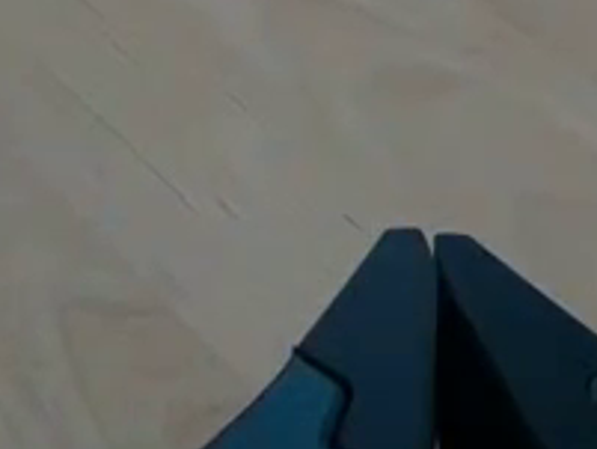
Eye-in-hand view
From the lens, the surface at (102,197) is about 19.0 cm away.
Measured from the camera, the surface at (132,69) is 20.0 cm away.
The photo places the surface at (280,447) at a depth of 6.3 cm.
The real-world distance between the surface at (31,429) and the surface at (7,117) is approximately 6.4 cm.
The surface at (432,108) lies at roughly 18.7 cm from the camera.
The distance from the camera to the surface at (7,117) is 20.0 cm.
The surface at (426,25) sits 19.4 cm from the camera.
